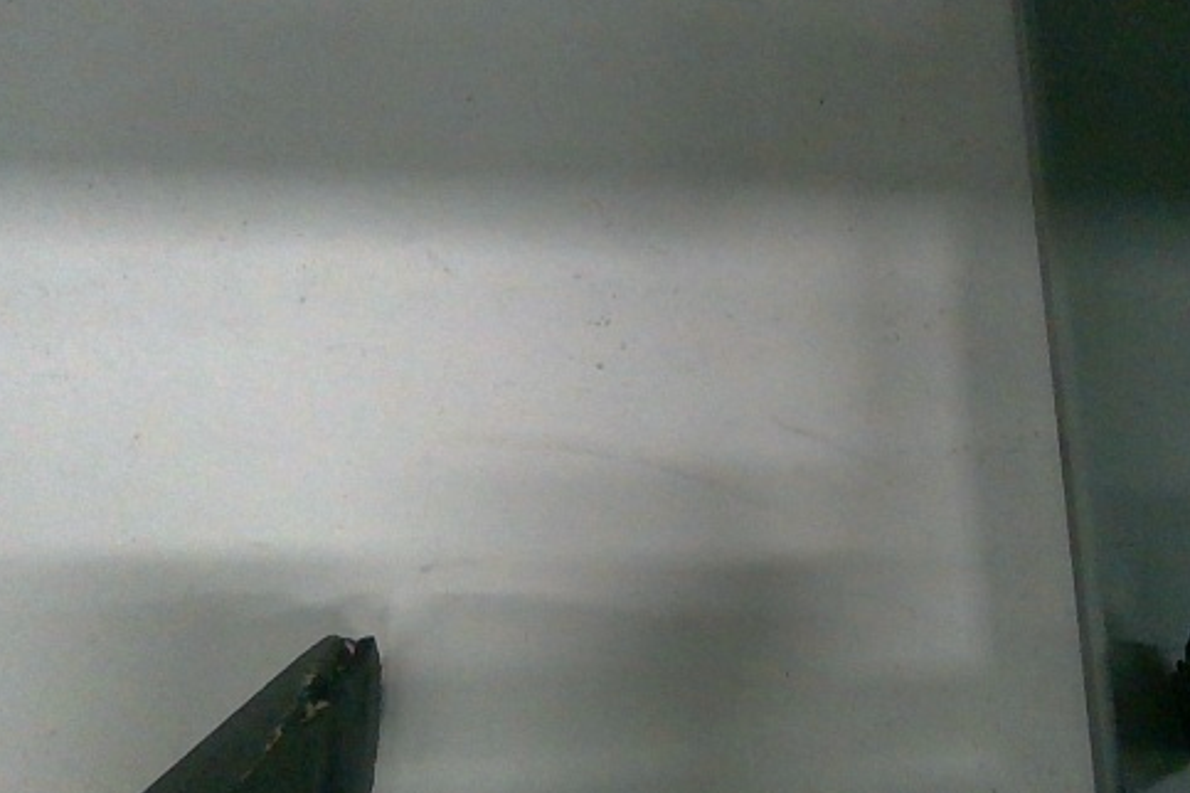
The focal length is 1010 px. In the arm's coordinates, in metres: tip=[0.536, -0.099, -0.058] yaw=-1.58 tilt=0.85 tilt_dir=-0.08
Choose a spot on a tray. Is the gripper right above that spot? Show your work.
Tray: at (612, 392)
Going straight down, the gripper lands at: (764, 671)
Error right in the image: about -0.016 m
Error up in the image: about 0.031 m
Image right, in the arm's axes = (cos(yaw), sin(yaw)) = (cos(-1.58), sin(-1.58)) = (-0.009, -1.000)
Image up, in the arm's axes = (-sin(yaw), cos(yaw)) = (1.000, -0.009)
Move = error right * image right + error up * image up = -0.016 * (-0.009, -1.000) + 0.031 * (1.000, -0.009) = (0.031, 0.016) m
Goal = tip + move = (0.536, -0.099) + (0.031, 0.016) = (0.567, -0.083) m
Length of the move = sqrt(0.031^2 + 0.016^2) = 0.035 m
Lined up (within 0.02 m)? 0.035 >= 0.02, so no
